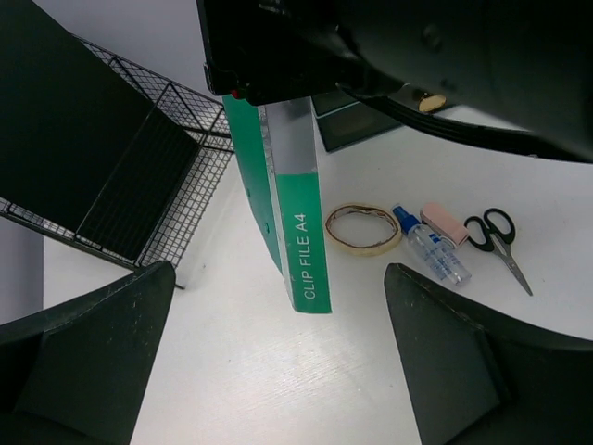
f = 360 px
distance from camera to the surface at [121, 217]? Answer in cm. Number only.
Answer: 50.5
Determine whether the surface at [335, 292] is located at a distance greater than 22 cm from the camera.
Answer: Yes.
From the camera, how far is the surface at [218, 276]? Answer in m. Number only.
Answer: 0.534
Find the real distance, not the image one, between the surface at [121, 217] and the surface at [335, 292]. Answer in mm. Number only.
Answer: 314
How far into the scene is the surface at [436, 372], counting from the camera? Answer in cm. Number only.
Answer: 9.8
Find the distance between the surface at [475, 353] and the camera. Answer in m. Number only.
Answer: 0.076
